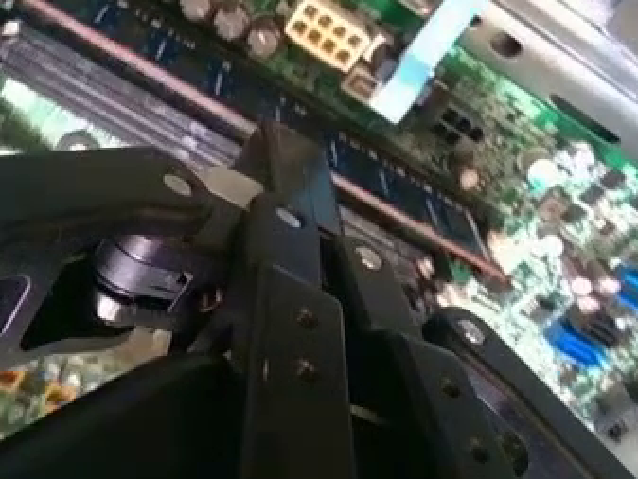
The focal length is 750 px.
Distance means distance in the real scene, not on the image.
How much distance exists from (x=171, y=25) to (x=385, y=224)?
7.5cm

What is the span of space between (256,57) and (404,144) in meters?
0.048

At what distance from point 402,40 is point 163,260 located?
9.7 centimetres

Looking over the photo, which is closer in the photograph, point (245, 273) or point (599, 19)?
point (245, 273)

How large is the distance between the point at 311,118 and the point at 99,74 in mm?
55

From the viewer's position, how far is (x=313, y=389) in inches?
3.21

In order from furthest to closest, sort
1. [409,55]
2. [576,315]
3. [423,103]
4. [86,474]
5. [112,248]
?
[576,315], [423,103], [409,55], [112,248], [86,474]

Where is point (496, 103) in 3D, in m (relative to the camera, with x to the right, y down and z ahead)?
(0.046, -0.036, 0.198)

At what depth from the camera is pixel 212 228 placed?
0.116 m

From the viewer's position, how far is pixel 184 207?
11.0cm

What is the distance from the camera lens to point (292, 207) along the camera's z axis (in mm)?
129

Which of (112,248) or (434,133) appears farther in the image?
(434,133)

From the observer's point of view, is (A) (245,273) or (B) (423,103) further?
(B) (423,103)

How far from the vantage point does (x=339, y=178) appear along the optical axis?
7.21 inches

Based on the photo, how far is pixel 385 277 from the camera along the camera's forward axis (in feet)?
0.409

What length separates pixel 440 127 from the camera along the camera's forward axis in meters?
0.190

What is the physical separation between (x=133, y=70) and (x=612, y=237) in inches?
5.64

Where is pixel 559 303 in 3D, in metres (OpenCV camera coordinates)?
(0.073, 0.019, 0.237)

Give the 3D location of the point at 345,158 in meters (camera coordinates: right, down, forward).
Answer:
(0.006, -0.021, 0.190)

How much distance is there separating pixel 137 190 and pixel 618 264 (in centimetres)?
16.8

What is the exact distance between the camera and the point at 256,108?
0.186m

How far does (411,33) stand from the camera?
0.174 metres

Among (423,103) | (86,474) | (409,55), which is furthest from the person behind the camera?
(423,103)
